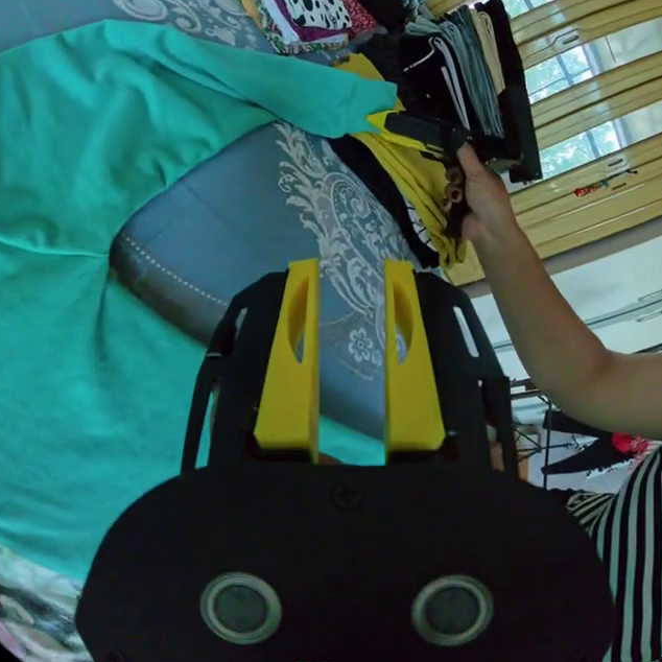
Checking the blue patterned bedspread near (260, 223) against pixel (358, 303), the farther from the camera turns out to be pixel (358, 303).
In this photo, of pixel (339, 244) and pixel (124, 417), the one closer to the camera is pixel (124, 417).
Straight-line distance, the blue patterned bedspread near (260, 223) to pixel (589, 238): 226 cm.
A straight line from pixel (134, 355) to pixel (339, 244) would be 35 cm long.
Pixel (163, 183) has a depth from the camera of 25 cm.
